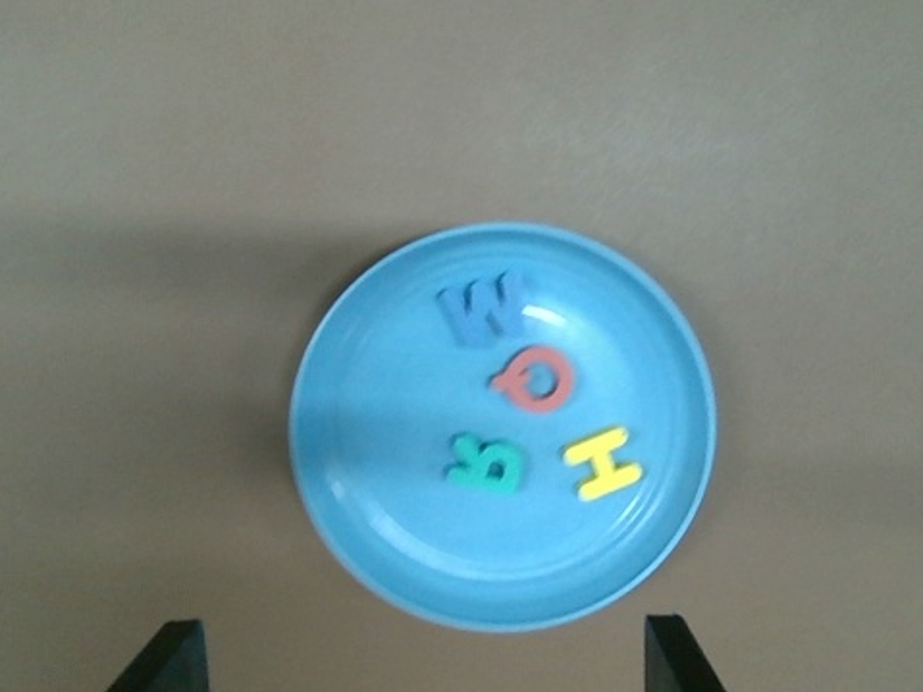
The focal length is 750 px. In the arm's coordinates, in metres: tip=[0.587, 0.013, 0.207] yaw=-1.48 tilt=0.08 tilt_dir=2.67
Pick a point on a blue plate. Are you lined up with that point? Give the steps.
Blue plate: at (503, 428)
Spot straight below the gripper: (467, 402)
Gap right in the image ≈ 0.018 m
Gap up in the image ≈ -0.013 m
Image right, in the arm's axes = (cos(yaw), sin(yaw)) = (cos(-1.48), sin(-1.48)) = (0.091, -0.996)
Image up, in the arm's axes = (-sin(yaw), cos(yaw)) = (0.996, 0.091)
Move = gap right · image right + gap up · image up = 0.018 · (0.091, -0.996) + (-0.013) · (0.996, 0.091) = (-0.011, -0.019) m
Goal = tip + move = (0.587, 0.013) + (-0.011, -0.019) = (0.576, -0.006) m
Distance to move = √((-0.011)² + (-0.019)²) = 0.022 m
Lined up (within 0.02 m)? 0.022 ≥ 0.02, so no
